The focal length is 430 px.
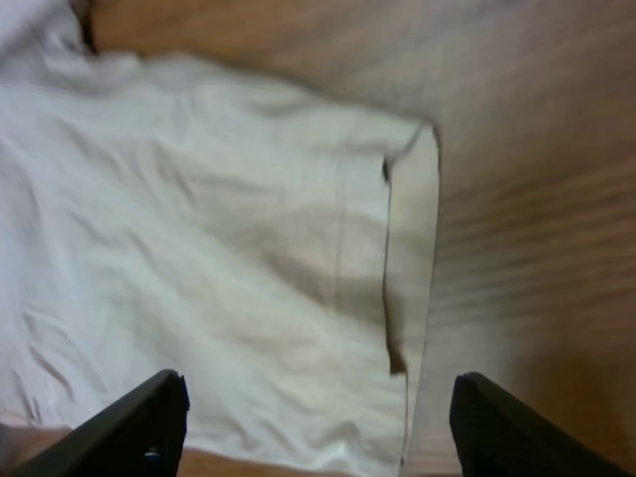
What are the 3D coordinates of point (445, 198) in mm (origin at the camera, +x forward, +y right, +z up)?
(234, 70, 22)

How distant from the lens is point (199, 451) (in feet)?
1.12

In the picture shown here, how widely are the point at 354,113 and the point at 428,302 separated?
117mm

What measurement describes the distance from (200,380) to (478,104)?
260 mm

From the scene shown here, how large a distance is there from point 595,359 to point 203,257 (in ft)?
0.80

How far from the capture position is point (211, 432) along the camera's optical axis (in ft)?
1.04

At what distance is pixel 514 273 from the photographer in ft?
0.77

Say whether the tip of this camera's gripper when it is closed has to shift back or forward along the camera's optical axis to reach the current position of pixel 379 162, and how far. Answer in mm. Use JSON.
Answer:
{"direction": "forward", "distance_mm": 145}

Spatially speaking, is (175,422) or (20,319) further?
(20,319)

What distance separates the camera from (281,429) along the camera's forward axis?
0.977 feet

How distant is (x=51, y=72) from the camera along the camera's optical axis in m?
0.29

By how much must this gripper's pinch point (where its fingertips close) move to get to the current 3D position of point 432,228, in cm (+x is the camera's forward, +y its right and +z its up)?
(14.6, 6.4, 4.0)

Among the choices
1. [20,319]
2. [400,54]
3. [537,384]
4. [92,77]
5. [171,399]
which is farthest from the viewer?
[20,319]

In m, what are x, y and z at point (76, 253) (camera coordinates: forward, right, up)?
(0.327, -0.185, -0.012)

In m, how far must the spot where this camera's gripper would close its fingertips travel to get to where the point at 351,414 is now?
0.20

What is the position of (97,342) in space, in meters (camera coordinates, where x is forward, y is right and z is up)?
(0.346, -0.178, -0.084)

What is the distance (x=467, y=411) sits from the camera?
0.284 feet

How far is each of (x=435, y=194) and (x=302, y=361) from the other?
0.14 meters

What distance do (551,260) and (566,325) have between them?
3.8cm

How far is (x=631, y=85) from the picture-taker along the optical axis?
0.642 ft

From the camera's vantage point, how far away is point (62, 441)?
6.3 centimetres

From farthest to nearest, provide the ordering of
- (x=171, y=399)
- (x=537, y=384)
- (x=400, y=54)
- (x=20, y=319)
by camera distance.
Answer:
(x=20, y=319) > (x=537, y=384) > (x=400, y=54) > (x=171, y=399)

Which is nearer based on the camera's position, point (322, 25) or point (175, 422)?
point (175, 422)

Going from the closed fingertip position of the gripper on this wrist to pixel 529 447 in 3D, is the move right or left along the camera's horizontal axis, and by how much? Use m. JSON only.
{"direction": "right", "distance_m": 0.031}

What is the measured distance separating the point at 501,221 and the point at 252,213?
146mm

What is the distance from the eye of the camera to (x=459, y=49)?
213 mm

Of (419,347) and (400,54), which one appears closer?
(400,54)
